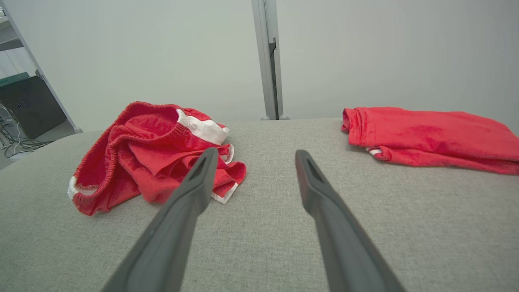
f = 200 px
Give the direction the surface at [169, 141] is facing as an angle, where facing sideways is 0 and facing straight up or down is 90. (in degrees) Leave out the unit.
3
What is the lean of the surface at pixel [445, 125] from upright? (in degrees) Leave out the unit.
87
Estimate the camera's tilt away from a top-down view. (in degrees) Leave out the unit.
56
